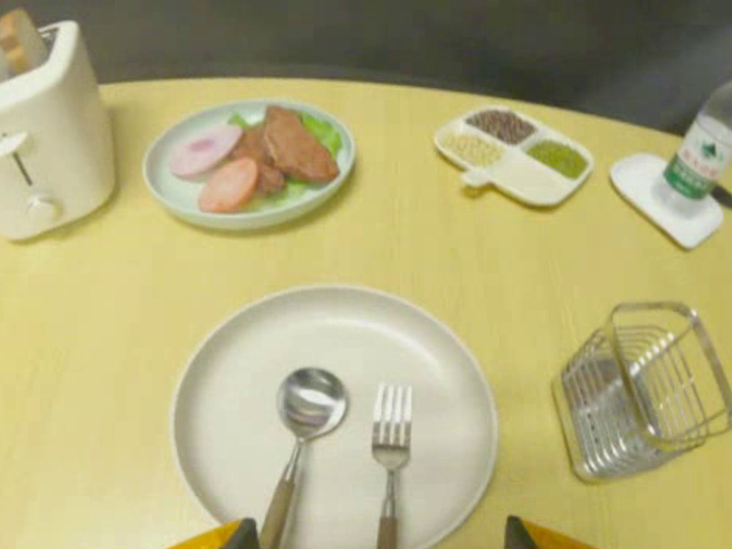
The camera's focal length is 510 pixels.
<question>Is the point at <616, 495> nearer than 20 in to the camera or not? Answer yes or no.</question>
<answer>yes</answer>
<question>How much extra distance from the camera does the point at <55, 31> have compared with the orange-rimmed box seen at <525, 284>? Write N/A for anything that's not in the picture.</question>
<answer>N/A</answer>
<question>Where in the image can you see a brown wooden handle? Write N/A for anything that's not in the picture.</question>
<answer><276, 520></answer>
